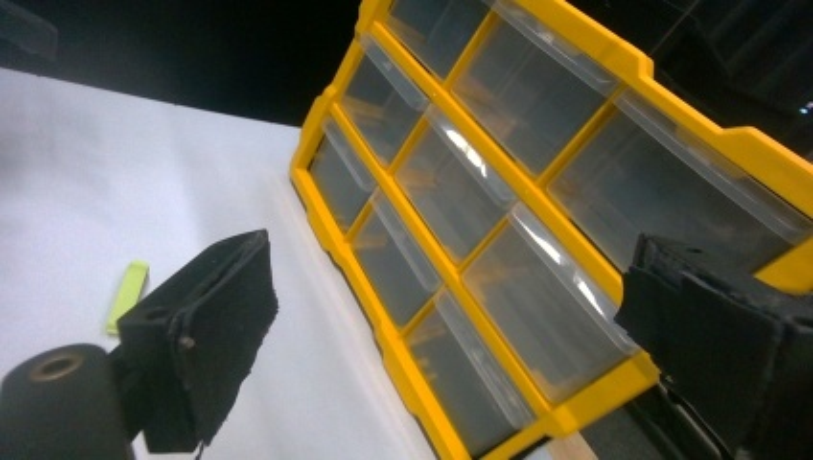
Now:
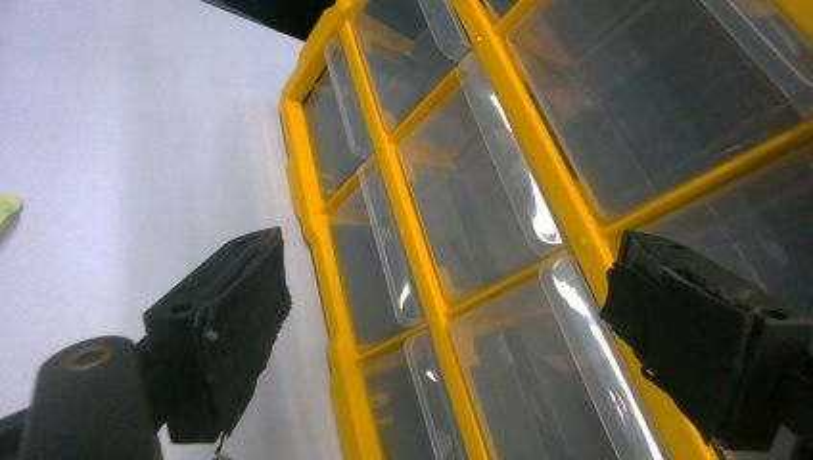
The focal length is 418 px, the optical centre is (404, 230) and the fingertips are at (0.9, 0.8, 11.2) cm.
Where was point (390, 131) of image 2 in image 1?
[386, 167]
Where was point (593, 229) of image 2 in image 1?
[530, 183]
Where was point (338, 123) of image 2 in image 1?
[344, 173]
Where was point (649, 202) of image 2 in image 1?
[554, 160]
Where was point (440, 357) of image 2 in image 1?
[461, 303]
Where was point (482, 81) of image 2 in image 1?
[443, 119]
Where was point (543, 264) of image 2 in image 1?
[508, 214]
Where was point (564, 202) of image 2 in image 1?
[511, 174]
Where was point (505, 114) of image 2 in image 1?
[463, 136]
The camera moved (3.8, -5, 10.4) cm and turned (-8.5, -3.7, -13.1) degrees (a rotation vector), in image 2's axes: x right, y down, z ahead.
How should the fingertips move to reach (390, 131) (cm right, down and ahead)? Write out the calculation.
Match in image 1: (386, 167)
Lens distortion: small
Without the rotation = (386, 167) rotated by (8.5, 3.7, 13.1) degrees = (435, 103)
Shift in x = 435 - 390 = 45 px
Pixels from centre = 435 - 404 = 31 px
Depth = (focal length * move right - pixels from centre * move ahead) / shift = (418 * 3.8 - 31 * 10.4) / 45 = (1588.4 - 322.4) / 45 = 1266 / 45 = 28.1 cm
Right of the camera = (x - centre x) * depth / focal length = (390 - 404) * 28.1 / 418 = -0.9 cm
Down from the camera = (y - centre y) * depth / focal length = (131 - 230) * 28.1 / 418 = -6.7 cm
Offset = (right, down, depth) - fingertips = (-0.9, -6.7, 28.1) - (0.9, 0.8, 11.2) = (-1.8, -7.5, 16.9) cm
Would closing now pinch that exact spot? no
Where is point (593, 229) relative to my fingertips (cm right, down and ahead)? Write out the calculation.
Match in image 1: (530, 183)
Lens distortion: small
Without the rotation = (530, 183) rotated by (8.5, 3.7, 13.1) degrees = (578, 152)
Shift in y = 152 - 229 = -77 px
Pixels from centre = 152 - 230 = -78 px
Depth = (focal length * move down - pixels from centre * move ahead) / shift = (418 * (-5) - (-78) * 10.4) / (-77) = (-2090 - (-811.2)) / (-77) = -1278.8 / (-77) = 16.6 cm
Right of the camera = (x - centre x) * depth / focal length = (593 - 404) * 16.6 / 418 = 7.5 cm
Down from the camera = (y - centre y) * depth / focal length = (229 - 230) * 16.6 / 418 = 0.0 cm
Offset = (right, down, depth) - fingertips = (7.5, 0.0, 16.6) - (0.9, 0.8, 11.2) = (6.6, -0.8, 5.4) cm
Would closing now pinch that exact spot? no
